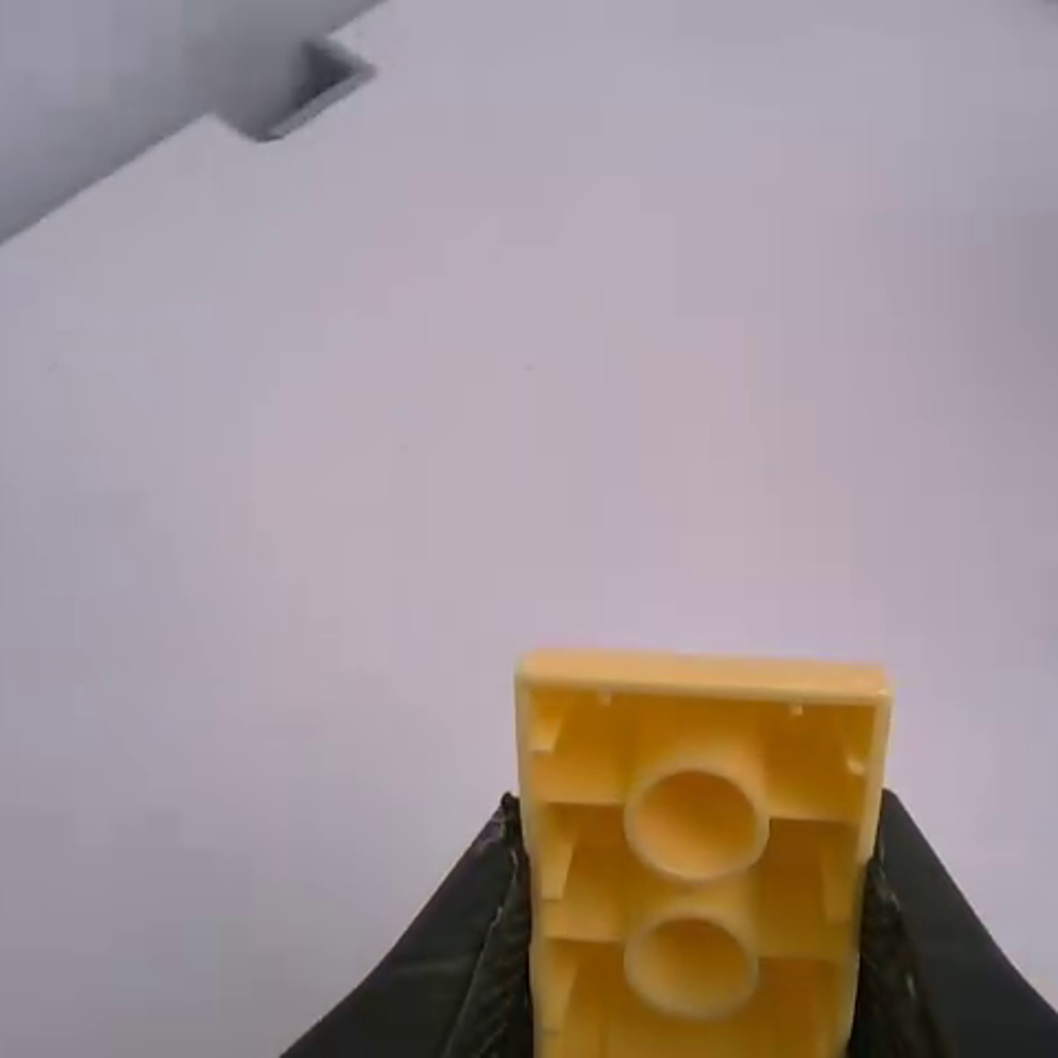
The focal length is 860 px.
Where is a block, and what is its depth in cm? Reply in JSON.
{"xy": [695, 849], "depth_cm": 7.8}
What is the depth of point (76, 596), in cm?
25.0
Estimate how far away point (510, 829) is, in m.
0.082
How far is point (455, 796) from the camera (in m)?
0.243
